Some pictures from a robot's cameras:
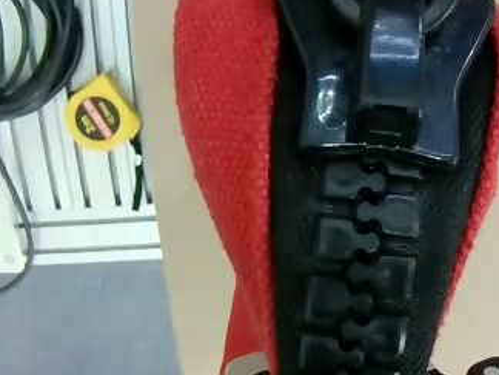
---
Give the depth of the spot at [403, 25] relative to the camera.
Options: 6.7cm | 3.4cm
6.7cm
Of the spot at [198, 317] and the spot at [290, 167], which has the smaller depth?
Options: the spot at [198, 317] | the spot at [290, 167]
the spot at [290, 167]
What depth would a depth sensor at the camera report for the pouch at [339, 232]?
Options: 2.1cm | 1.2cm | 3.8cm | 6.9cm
6.9cm
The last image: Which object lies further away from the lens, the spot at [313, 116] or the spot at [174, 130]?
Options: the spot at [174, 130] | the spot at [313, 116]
the spot at [174, 130]
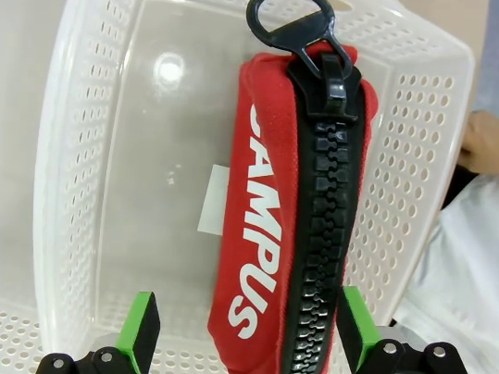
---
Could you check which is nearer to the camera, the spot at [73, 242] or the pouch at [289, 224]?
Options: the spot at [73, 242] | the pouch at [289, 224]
the pouch at [289, 224]
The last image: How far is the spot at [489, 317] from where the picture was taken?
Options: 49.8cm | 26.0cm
26.0cm
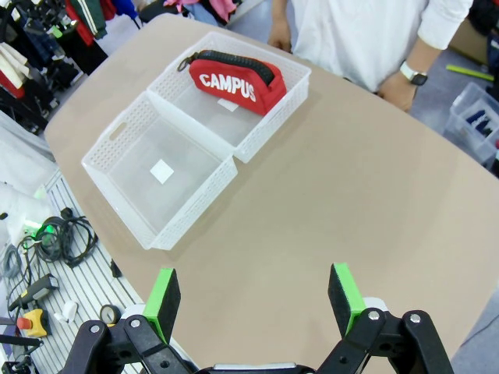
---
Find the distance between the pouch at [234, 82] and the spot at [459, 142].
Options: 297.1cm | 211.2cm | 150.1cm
150.1cm
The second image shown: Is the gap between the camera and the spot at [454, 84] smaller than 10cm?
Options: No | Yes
No
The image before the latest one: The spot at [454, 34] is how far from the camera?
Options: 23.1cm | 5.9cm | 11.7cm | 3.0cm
23.1cm
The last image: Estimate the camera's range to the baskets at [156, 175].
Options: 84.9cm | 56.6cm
56.6cm
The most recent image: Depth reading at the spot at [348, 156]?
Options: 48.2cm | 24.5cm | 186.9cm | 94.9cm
48.2cm
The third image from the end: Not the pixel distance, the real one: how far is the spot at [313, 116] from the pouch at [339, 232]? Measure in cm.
1.5cm
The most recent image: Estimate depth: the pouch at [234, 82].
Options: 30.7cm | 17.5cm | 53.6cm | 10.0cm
53.6cm
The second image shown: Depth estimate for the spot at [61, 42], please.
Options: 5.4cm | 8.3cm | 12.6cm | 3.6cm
12.6cm
